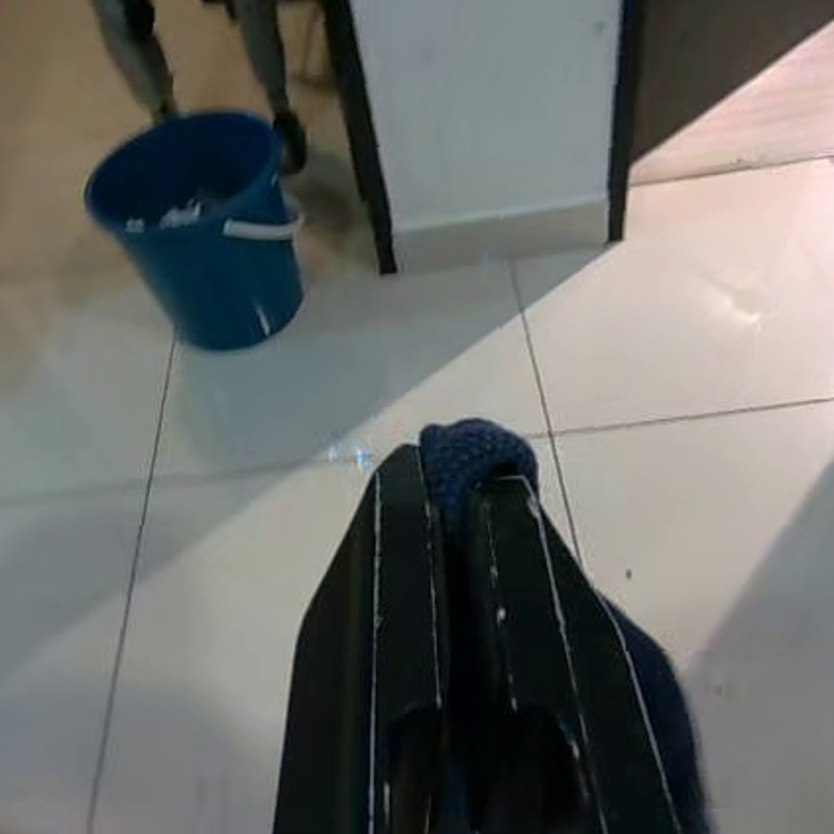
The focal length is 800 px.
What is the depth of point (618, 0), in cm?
90.6
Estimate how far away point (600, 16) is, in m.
0.92
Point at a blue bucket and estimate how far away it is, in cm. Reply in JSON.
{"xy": [223, 270], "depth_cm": 102.6}
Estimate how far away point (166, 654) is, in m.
0.87
